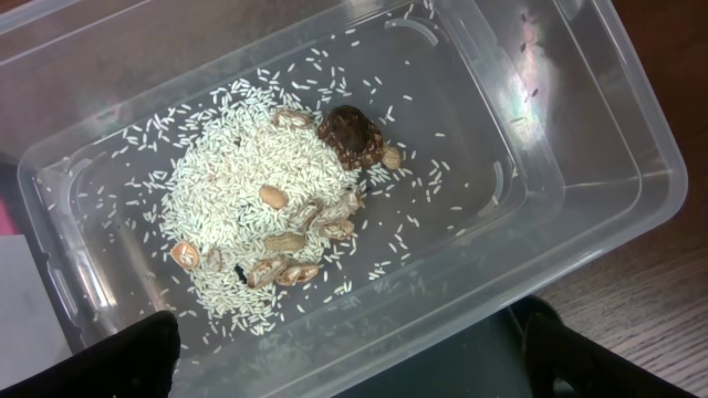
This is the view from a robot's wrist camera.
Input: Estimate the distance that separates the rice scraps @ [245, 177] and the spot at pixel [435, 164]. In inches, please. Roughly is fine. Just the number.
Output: 5
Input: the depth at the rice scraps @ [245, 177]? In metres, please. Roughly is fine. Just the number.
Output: 0.23
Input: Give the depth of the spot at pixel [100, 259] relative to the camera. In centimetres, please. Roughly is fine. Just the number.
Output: 23
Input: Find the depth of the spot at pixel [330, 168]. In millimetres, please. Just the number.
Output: 234
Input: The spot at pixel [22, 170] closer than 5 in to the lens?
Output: no
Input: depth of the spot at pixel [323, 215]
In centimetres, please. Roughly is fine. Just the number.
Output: 23
